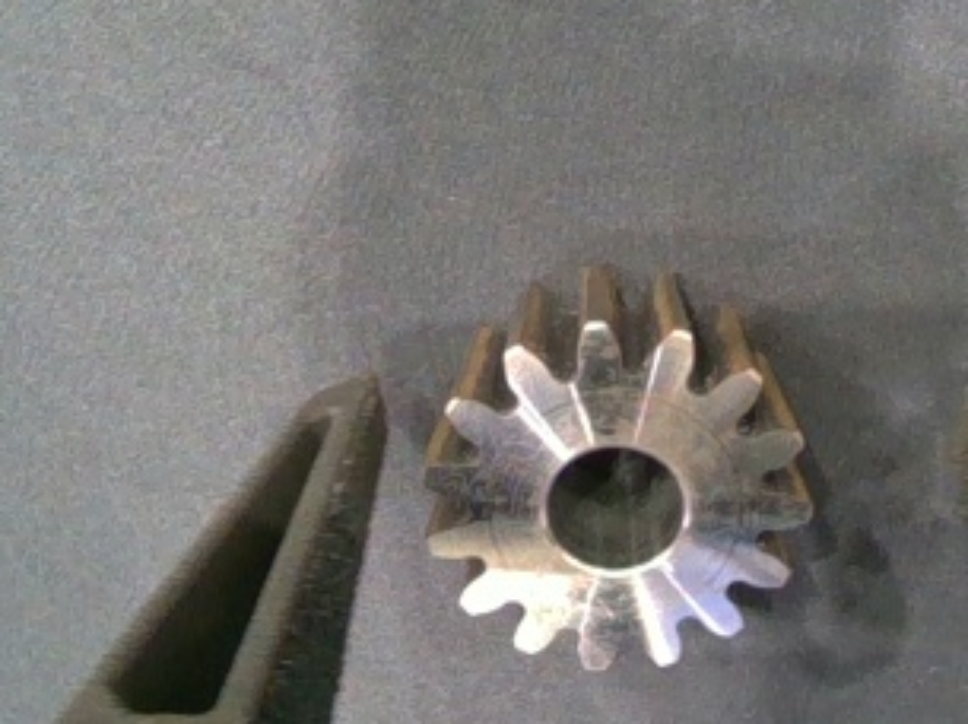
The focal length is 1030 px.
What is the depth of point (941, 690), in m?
0.154
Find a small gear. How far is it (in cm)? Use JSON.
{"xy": [614, 474], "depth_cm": 11.9}
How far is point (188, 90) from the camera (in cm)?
12.1
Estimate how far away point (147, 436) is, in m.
0.139
